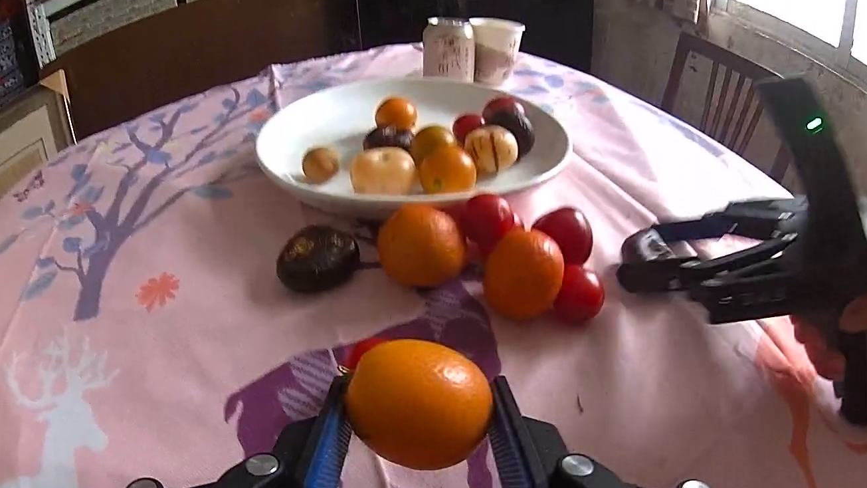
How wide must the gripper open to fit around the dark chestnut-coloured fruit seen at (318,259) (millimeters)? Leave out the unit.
46

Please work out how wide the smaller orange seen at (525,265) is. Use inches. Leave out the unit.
1.5

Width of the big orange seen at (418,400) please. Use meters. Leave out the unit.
0.038

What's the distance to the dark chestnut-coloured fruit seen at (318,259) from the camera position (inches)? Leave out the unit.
8.5

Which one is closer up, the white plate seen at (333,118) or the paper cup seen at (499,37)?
white plate

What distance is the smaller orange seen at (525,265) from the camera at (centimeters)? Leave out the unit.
18.9

